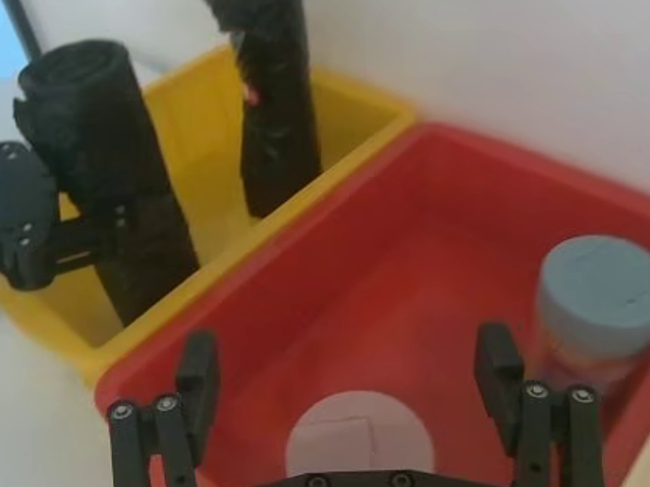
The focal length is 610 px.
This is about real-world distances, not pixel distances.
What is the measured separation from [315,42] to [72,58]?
0.648ft

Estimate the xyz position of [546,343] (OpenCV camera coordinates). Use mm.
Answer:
(93, 42, 256)

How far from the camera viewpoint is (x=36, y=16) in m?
0.744

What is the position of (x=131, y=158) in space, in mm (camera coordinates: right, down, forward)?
(-88, -39, 276)

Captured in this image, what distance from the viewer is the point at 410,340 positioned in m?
0.330

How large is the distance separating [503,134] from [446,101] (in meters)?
0.041

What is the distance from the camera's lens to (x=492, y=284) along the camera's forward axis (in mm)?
349

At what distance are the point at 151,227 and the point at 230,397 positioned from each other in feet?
0.312

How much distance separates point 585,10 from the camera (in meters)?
0.283

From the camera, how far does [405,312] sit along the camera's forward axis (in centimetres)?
34.3

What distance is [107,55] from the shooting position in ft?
0.839

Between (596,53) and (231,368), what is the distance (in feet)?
0.770

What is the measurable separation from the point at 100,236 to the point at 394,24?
211mm

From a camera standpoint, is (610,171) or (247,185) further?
(247,185)

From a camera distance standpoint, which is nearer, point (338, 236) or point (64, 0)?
point (338, 236)

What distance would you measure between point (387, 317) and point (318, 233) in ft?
0.220

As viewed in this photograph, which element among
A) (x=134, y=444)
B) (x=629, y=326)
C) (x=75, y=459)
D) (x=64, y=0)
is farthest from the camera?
(x=64, y=0)

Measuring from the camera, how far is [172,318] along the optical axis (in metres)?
0.270

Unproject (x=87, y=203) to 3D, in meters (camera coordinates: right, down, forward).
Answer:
(-0.109, -0.018, 0.280)

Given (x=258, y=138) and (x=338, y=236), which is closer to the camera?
(x=338, y=236)

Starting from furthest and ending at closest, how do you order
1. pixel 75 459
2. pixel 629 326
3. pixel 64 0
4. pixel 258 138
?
1. pixel 64 0
2. pixel 258 138
3. pixel 75 459
4. pixel 629 326

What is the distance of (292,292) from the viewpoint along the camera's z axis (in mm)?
315

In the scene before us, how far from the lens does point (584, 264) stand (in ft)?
0.816
